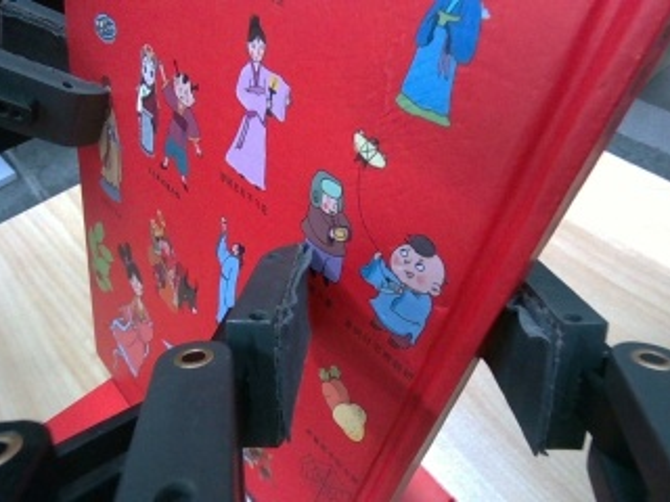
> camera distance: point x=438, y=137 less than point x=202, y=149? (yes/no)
yes
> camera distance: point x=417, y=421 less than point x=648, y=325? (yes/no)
yes
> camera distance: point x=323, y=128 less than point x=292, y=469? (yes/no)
yes
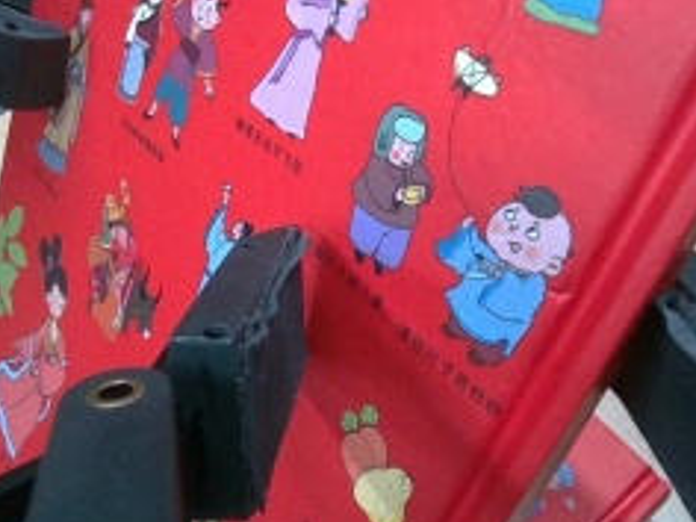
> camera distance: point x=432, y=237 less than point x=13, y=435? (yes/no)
yes
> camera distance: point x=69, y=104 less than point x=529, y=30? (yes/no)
no
